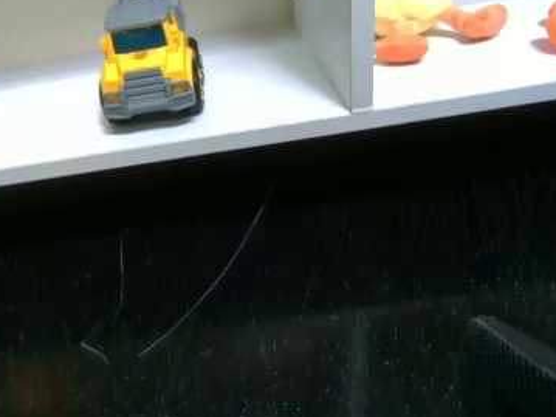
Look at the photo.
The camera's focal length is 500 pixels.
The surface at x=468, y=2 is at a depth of 16.7 inches.
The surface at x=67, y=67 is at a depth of 16.2 inches.
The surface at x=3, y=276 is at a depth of 13.4 inches.
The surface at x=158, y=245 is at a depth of 14.1 inches.
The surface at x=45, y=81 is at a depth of 15.3 inches.
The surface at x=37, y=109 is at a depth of 13.6 inches.
